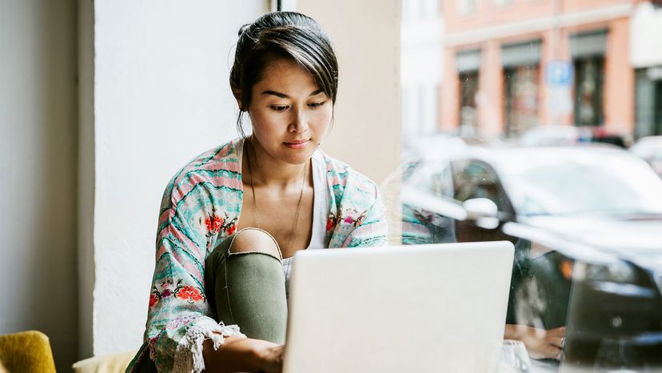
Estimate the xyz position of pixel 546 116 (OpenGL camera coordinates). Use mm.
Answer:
(709, 230, -2156)

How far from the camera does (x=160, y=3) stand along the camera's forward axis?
6.27 feet

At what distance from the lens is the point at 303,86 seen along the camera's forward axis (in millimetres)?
1142

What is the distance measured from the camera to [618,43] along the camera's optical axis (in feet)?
9.05

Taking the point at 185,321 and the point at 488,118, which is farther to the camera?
the point at 488,118

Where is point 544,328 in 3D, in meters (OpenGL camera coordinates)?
(0.48, -0.32, -1.48)

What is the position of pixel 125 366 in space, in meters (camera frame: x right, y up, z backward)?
(-0.54, -0.48, -1.73)

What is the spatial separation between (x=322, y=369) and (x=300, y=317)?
75mm

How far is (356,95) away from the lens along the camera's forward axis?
6.57 feet

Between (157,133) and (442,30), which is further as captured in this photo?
(442,30)

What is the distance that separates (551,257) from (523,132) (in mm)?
621

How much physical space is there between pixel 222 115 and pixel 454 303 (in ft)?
4.45

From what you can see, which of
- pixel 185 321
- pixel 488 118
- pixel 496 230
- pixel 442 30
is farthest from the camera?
pixel 442 30

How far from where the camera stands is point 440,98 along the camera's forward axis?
13.8 ft

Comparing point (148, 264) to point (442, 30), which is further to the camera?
point (442, 30)

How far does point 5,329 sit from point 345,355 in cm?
160

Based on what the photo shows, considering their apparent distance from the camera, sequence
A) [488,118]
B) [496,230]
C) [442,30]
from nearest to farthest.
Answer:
[496,230] < [488,118] < [442,30]

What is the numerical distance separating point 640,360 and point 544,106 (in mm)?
1014

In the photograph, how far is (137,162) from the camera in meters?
1.93

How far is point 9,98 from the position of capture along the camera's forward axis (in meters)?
1.94

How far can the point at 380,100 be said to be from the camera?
6.56 ft

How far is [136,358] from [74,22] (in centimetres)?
129

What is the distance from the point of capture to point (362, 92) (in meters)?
2.00
